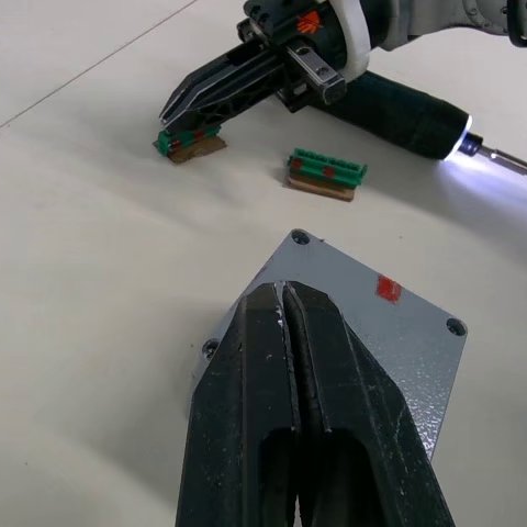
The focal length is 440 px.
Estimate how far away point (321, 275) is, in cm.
15.8
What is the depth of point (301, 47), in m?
0.210
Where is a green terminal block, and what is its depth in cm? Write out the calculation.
Position in the image: (305, 164)
Opposite edges: (289, 160), (363, 178)
Size in the image = √((363 - 289)² + (178 - 160)²) = 76 px
Physical size ≈ 4.7 cm
Distance = focal length · physical size / size in the image = 440 · 4.7 / 76 = 27.2 cm
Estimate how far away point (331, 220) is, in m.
0.265
